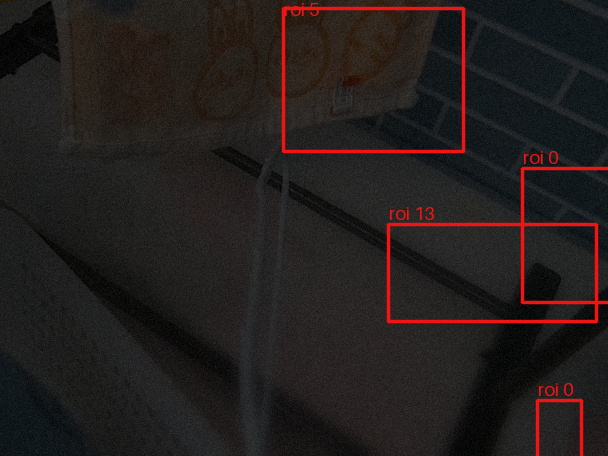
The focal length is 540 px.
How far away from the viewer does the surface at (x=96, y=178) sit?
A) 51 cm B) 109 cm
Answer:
A
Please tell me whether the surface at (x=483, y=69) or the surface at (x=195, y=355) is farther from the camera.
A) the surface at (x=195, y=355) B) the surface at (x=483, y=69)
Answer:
B
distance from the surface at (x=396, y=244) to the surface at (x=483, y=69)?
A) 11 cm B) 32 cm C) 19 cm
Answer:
C
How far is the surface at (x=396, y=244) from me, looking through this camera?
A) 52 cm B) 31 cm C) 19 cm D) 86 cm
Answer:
A
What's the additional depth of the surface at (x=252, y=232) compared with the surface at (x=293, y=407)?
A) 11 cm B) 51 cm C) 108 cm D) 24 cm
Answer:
A
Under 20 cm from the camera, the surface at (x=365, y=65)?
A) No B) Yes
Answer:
A
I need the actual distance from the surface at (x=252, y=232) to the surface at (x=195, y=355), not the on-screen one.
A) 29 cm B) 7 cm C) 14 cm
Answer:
C
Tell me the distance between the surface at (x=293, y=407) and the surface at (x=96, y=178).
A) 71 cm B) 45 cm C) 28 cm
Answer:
C
